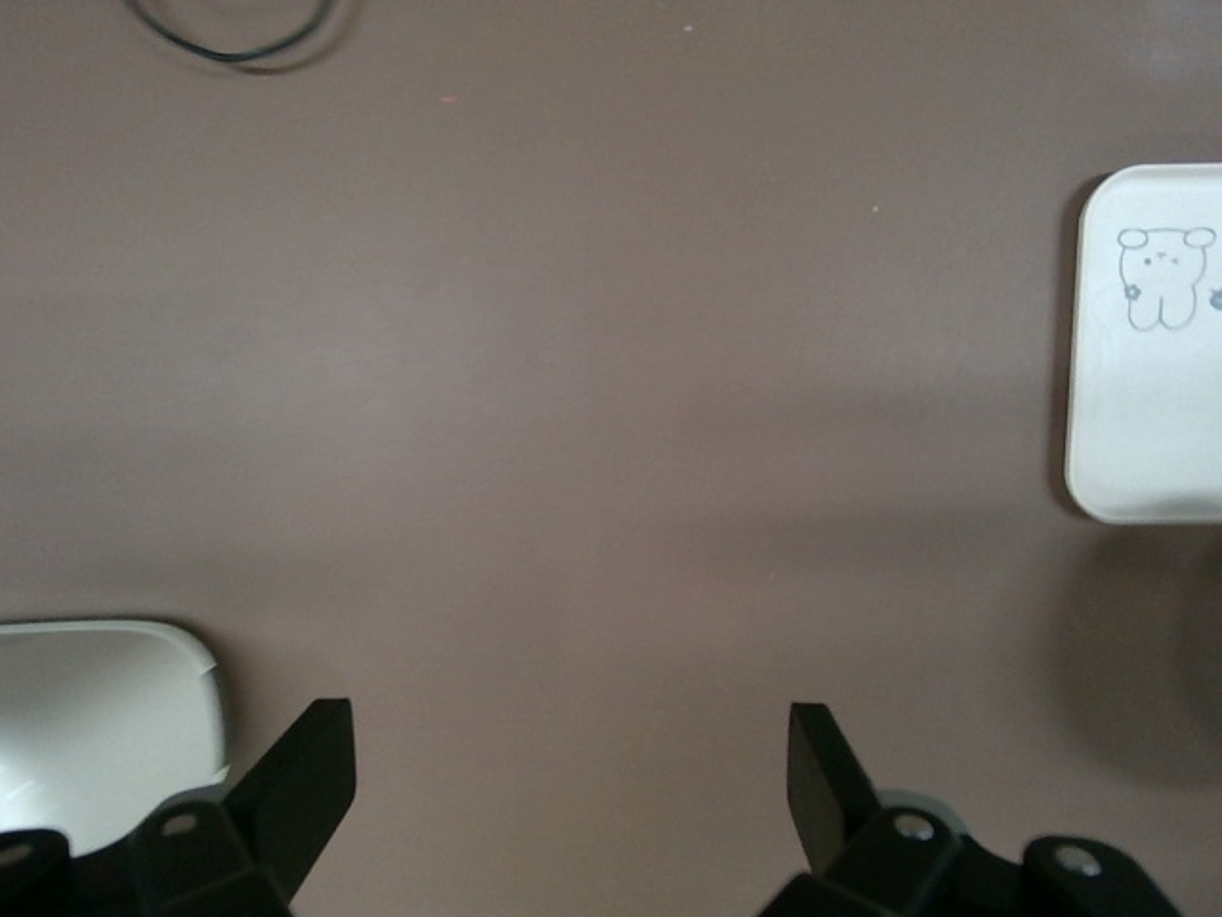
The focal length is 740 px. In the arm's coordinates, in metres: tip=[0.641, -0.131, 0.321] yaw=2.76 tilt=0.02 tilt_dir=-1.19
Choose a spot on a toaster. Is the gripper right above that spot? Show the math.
Toaster: at (98, 719)
Spot straight below the gripper: (609, 525)
Error right in the picture ≈ -0.291 m
Error up in the picture ≈ -0.095 m
Picture right, in the arm's axes = (cos(yaw), sin(yaw)) = (cos(2.76), sin(2.76)) = (-0.928, 0.372)
Picture up, in the arm's axes = (-sin(yaw), cos(yaw)) = (-0.372, -0.928)
Move = error right × picture right + error up × picture up = -0.291 × (-0.928, 0.372) + (-0.095) × (-0.372, -0.928) = (0.305, -0.020) m
Target = tip + move = (0.641, -0.131) + (0.305, -0.020) = (0.946, -0.151) m
Distance to move = √(0.305² + (-0.020)²) = 0.306 m
Lined up (within 0.02 m)? 0.306 ≥ 0.02, so no
